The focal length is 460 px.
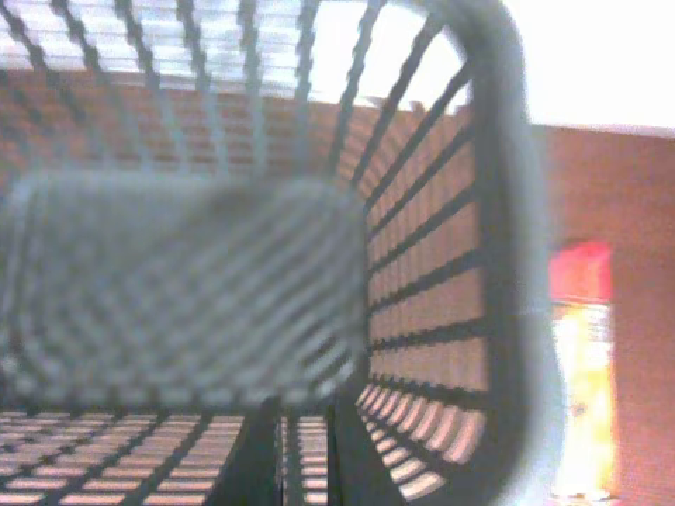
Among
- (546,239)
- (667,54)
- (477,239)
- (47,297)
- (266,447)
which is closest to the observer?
(266,447)

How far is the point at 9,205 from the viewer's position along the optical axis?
0.42m

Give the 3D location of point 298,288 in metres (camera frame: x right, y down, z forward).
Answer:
(-0.038, 0.034, 0.438)

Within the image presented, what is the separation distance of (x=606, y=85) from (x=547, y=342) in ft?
1.37

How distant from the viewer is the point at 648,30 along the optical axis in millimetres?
412

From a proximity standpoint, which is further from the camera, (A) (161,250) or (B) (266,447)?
(A) (161,250)

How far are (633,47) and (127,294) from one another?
52.5cm

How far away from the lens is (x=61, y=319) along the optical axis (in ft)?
1.33

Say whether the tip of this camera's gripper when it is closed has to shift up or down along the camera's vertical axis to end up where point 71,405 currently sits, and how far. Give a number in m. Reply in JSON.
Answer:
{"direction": "down", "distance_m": 0.101}

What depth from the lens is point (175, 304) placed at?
16.54 inches

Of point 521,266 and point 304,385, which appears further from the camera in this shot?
point 304,385

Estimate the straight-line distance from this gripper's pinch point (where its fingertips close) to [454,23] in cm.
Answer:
21.4

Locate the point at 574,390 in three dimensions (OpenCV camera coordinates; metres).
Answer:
(0.221, 0.128, 0.437)

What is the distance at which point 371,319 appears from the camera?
16.57 inches

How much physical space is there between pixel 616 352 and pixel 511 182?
0.38 meters

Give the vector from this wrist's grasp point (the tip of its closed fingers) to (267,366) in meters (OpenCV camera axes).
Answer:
(-0.059, 0.069, 0.322)

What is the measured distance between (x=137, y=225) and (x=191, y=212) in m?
0.05

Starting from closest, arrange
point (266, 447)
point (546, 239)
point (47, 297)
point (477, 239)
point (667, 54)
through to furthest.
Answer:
1. point (266, 447)
2. point (546, 239)
3. point (477, 239)
4. point (47, 297)
5. point (667, 54)

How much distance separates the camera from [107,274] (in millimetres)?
419

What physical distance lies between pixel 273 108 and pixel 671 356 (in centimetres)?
47.7

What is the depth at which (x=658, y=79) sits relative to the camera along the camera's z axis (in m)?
0.48

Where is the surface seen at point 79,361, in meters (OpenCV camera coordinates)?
(-0.233, 0.098, 0.399)

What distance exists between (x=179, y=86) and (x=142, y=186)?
134 mm

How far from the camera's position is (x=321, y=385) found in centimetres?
41.7

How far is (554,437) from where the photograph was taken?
0.18 meters

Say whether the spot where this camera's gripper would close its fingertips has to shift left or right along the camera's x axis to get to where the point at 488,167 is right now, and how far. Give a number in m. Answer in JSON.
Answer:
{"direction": "right", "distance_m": 0.076}

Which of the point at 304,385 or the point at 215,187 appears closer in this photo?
the point at 304,385
